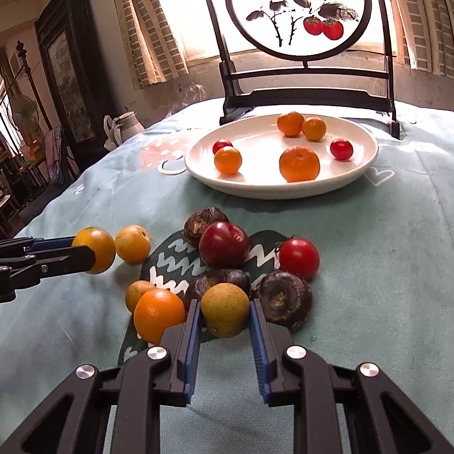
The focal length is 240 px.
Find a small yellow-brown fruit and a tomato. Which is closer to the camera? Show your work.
Small yellow-brown fruit: pixel (224, 314), depth: about 11.0 cm
Tomato: pixel (299, 258), depth: about 16.4 cm
Depths: 11.0 < 16.4
Closer to the camera: small yellow-brown fruit
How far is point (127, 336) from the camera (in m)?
0.172
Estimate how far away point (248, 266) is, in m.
0.198
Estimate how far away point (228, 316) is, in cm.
11.0
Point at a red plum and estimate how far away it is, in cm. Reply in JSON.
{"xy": [224, 245], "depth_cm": 18.2}
